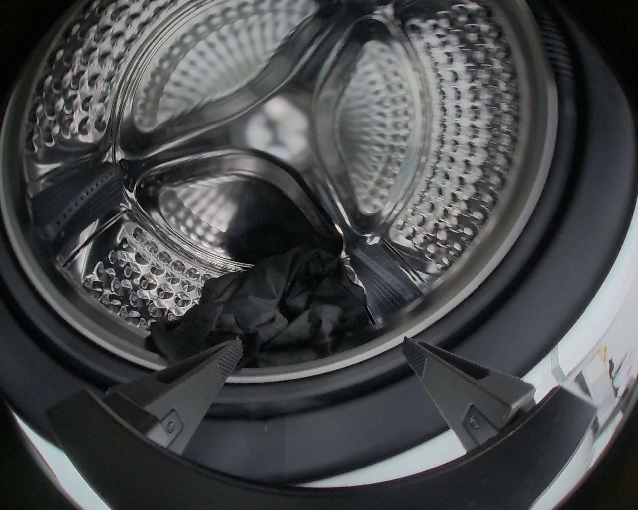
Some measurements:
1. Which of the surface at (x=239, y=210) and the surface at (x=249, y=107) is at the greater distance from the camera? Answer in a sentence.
Ranking the surface at (x=239, y=210) and the surface at (x=249, y=107) by depth, the farther comes out as the surface at (x=239, y=210).
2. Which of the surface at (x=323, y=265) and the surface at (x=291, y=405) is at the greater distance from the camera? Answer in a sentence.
Ranking the surface at (x=323, y=265) and the surface at (x=291, y=405) by depth, the farther comes out as the surface at (x=323, y=265).
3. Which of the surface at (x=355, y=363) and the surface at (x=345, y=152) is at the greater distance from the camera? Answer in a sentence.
Ranking the surface at (x=355, y=363) and the surface at (x=345, y=152) by depth, the farther comes out as the surface at (x=345, y=152).
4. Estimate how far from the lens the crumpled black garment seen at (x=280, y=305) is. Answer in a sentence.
The depth at the crumpled black garment seen at (x=280, y=305) is 0.195 m.
